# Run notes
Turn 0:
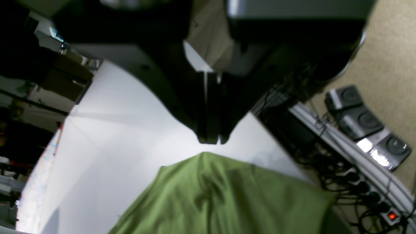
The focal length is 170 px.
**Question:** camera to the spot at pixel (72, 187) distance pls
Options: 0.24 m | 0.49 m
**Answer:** 0.49 m

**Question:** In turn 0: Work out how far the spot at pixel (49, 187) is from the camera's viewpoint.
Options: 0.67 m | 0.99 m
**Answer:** 0.67 m

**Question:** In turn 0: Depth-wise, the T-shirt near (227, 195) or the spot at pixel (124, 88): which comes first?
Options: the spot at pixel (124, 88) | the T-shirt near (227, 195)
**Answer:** the T-shirt near (227, 195)

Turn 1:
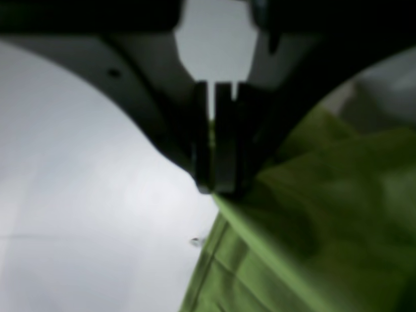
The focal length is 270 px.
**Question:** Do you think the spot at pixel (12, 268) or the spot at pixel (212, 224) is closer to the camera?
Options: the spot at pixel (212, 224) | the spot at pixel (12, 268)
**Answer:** the spot at pixel (212, 224)

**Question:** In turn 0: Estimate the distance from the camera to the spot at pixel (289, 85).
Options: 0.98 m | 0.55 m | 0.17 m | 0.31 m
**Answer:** 0.98 m

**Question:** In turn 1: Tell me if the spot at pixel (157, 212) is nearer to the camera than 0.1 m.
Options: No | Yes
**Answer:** No

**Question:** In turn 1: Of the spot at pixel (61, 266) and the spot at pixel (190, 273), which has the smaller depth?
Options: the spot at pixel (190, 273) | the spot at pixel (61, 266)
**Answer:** the spot at pixel (190, 273)

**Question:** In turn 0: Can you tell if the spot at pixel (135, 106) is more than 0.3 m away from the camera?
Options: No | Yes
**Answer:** Yes

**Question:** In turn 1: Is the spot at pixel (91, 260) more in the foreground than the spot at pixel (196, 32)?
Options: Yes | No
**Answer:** No

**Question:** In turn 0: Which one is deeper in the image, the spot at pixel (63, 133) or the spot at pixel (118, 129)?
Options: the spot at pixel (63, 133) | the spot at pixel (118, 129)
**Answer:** the spot at pixel (63, 133)

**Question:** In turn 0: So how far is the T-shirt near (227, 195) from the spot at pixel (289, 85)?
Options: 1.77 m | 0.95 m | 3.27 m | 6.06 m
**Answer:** 0.95 m

